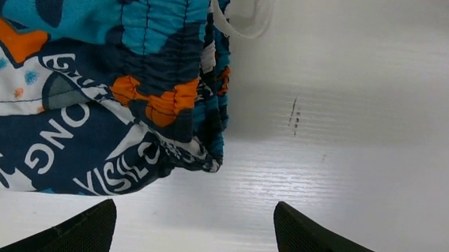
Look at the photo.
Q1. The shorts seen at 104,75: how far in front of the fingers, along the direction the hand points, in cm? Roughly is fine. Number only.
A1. 4

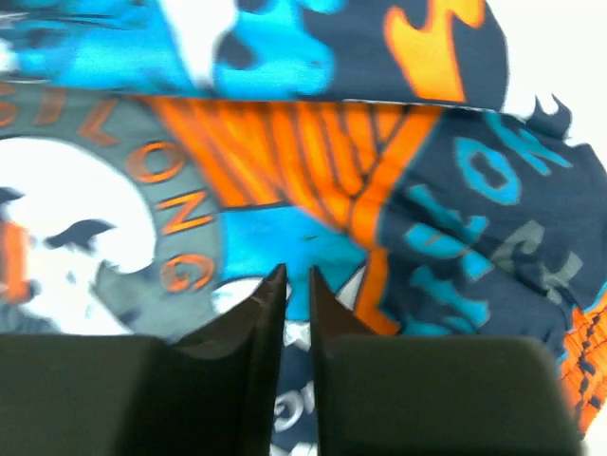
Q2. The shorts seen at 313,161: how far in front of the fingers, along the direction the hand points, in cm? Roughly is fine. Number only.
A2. 3

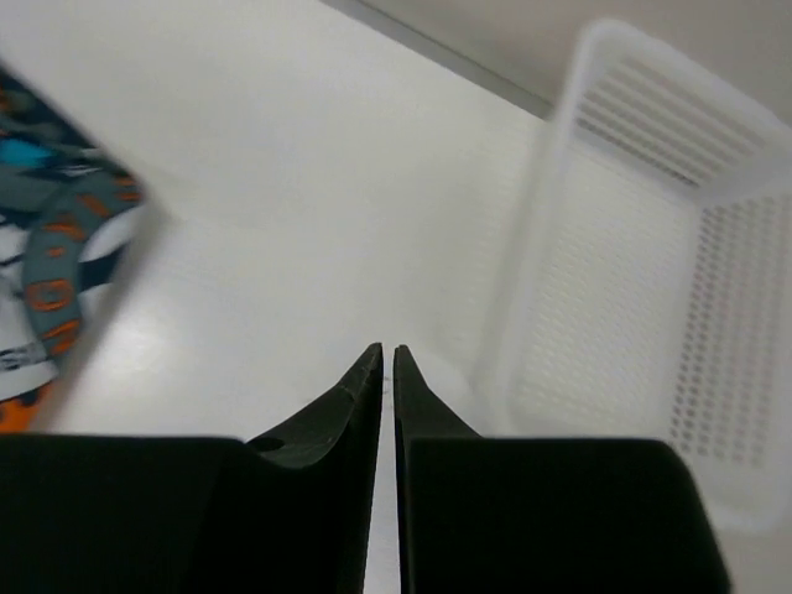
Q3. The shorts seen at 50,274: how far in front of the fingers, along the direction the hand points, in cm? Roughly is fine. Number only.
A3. 11

